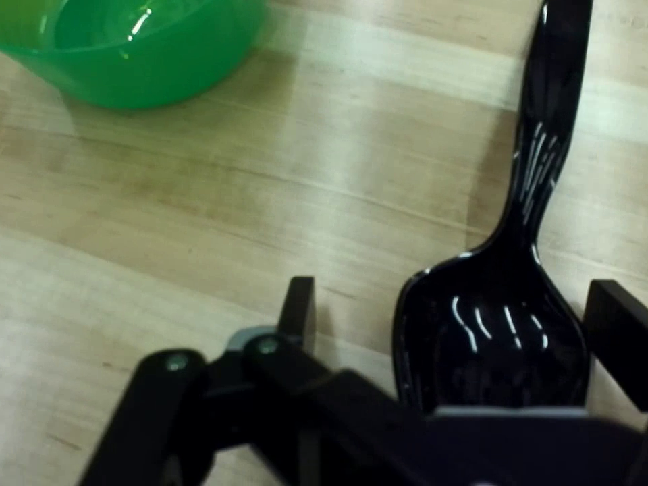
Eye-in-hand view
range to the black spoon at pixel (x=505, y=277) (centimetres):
15.8
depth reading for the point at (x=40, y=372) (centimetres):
17.9
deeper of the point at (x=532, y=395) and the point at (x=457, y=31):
point at (x=457, y=31)
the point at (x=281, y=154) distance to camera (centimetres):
19.8
